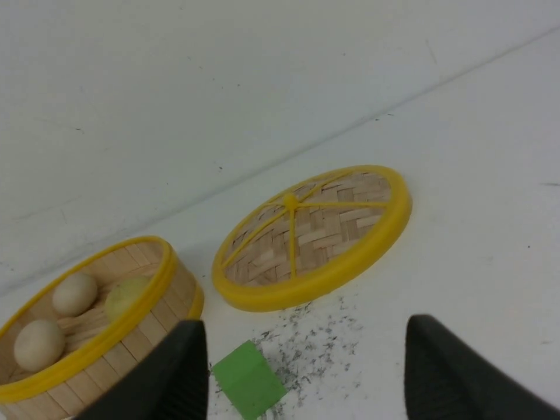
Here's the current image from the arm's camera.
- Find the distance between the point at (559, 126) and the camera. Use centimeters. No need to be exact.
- 51 cm.
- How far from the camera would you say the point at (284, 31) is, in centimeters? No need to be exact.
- Around 72 cm.
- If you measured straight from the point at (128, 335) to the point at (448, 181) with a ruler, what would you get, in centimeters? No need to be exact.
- It's about 33 cm.
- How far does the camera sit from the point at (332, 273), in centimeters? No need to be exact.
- The point at (332, 273) sits about 45 cm away.
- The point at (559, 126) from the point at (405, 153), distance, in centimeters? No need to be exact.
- Just about 17 cm.
